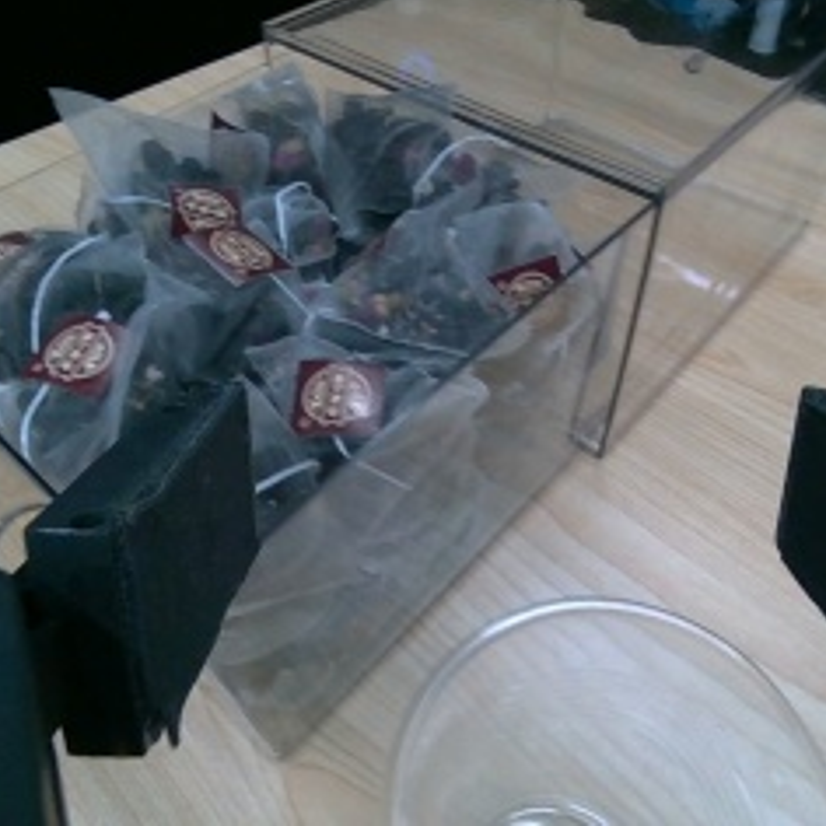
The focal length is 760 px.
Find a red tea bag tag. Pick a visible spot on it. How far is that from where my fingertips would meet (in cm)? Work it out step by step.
Where the fingertips would meet: pixel (513, 464), depth ≈ 11.2 cm
Red tea bag tag: pixel (337, 386), depth ≈ 16.9 cm
Forward = object depth − fingertip depth = 16.9 − 11.2 = 5.7 cm
Right of the fingertips ≈ -3.4 cm
Down from the fingertips ≈ -1.3 cm
Total distance = √(forward² + right² + down²) = √(5.7² + (-3.4)² + (-1.3)²) = 6.8 cm
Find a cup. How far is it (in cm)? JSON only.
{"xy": [596, 719], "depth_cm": 21.3}
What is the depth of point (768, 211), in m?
0.287
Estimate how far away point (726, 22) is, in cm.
33.4
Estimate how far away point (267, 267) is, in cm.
18.7
